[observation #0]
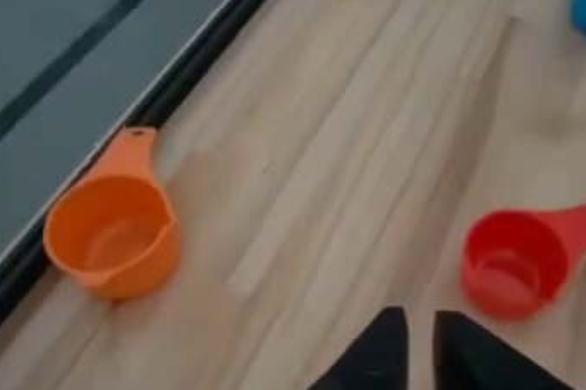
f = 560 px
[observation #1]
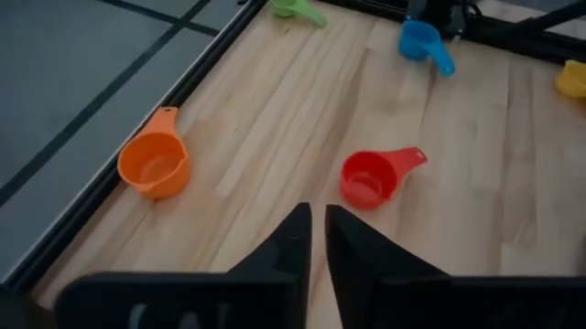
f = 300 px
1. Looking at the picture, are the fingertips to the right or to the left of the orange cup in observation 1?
right
